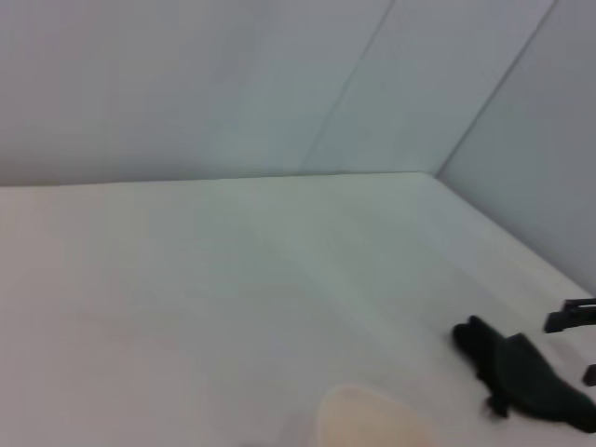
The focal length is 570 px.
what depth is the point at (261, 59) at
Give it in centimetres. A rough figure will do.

approx. 51 cm

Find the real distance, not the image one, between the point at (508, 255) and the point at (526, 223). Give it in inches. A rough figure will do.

approx. 4 in

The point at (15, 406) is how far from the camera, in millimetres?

approx. 276 mm

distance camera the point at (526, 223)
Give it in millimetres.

approx. 883 mm

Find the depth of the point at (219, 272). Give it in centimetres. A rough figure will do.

approx. 44 cm

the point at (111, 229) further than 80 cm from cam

nope

